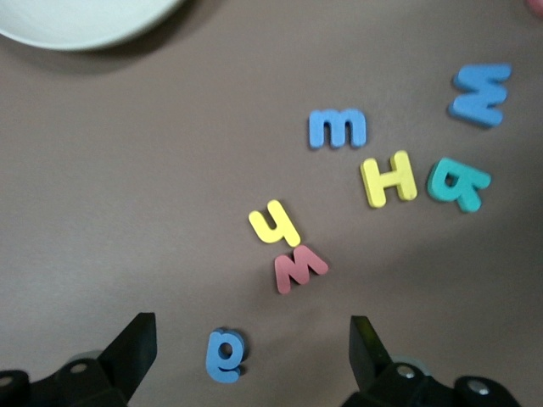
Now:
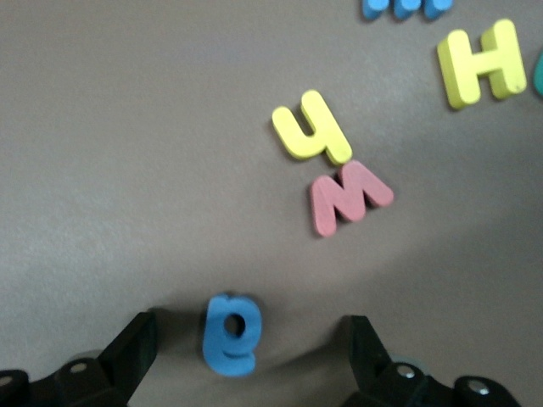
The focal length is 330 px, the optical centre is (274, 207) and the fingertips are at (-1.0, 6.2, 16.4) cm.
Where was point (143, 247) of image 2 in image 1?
[170, 297]
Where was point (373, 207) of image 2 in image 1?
[315, 275]
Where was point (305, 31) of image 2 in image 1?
[272, 158]
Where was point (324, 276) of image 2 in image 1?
[284, 319]
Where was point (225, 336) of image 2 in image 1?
[220, 357]
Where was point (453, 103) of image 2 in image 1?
[370, 204]
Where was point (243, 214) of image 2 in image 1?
[231, 277]
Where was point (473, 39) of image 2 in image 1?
[384, 161]
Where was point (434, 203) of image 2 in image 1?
[357, 271]
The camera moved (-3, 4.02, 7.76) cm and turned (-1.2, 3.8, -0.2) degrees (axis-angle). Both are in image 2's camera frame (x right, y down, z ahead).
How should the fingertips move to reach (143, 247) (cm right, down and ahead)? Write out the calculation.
In image 1: (170, 297)
Lens distortion: small
Without the rotation = (170, 297) rotated by (1.2, -3.8, 0.2) degrees = (146, 291)
Disparity in y = 291 - 247 = 44 px
Pixels from centre = 291 - 207 = 84 px
Depth = (focal length * move down - pixels from centre * move ahead) / disparity = (330 * 4.02 - 84 * 7.76) / 44 = (1326.6 - 651.84) / 44 = 674.76 / 44 = 15.3 cm
Right of the camera = (x - centre x) * depth / focal length = (143 - 274) * 15.3 / 330 = -6.1 cm
Down from the camera = (y - centre y) * depth / focal length = (247 - 207) * 15.3 / 330 = 1.9 cm
From the fingertips = (right, down, depth) - fingertips = (-6.1, 1.9, 15.3) - (-1.0, 6.2, 16.4) = (-5.1, -4.3, -1.1) cm
Between the fingers? no
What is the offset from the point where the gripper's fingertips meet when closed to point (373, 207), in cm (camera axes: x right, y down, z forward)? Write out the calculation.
In image 1: (315, 275)
Lens distortion: small
Without the rotation = (315, 275) rotated by (1.2, -3.8, 0.2) degrees = (293, 268)
Disparity in x = 293 - 373 = -80 px
Pixels from centre = 293 - 274 = 19 px
Depth = (focal length * move right - pixels from centre * move ahead) / disparity = (330 * (-3) - 19 * 7.76) / (-80) = (-990 - 147.44) / (-80) = -1137.44 / (-80) = 14.2 cm
Right of the camera = (x - centre x) * depth / focal length = (373 - 274) * 14.2 / 330 = 4.3 cm
Down from the camera = (y - centre y) * depth / focal length = (207 - 207) * 14.2 / 330 = 0.0 cm
From the fingertips = (right, down, depth) - fingertips = (4.3, 0.0, 14.2) - (-1.0, 6.2, 16.4) = (5.3, -6.2, -2.2) cm
Between the fingers? no
